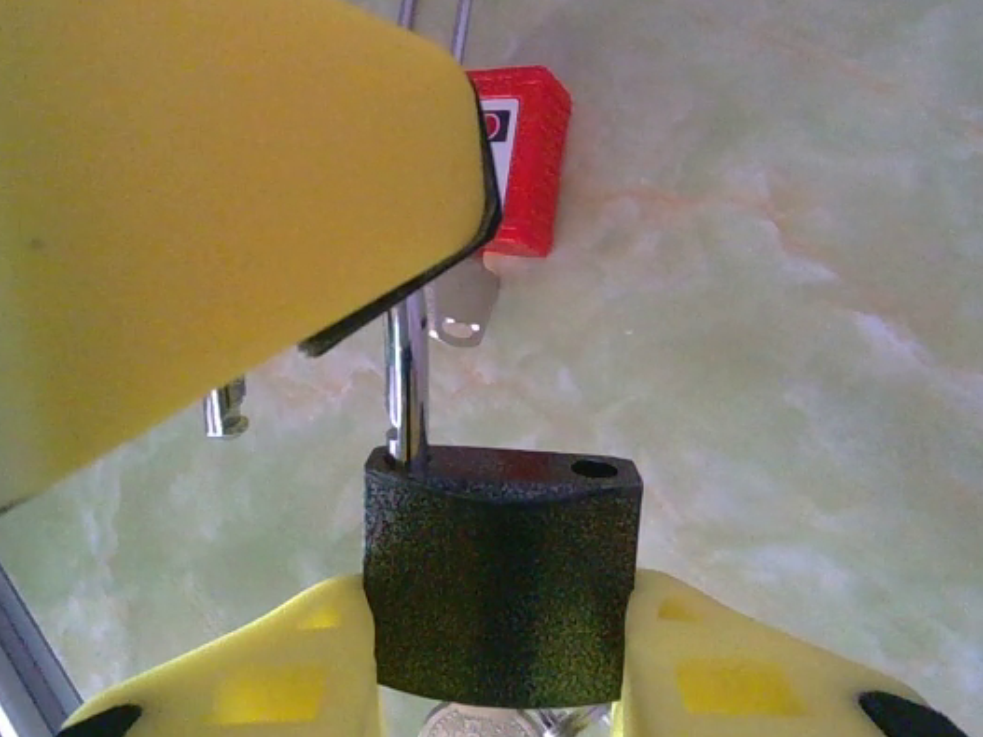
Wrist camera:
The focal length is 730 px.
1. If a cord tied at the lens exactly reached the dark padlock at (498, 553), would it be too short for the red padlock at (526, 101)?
yes
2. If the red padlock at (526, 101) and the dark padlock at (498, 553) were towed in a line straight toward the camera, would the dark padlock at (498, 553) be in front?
yes
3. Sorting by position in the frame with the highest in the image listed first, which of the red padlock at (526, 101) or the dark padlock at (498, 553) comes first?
the red padlock
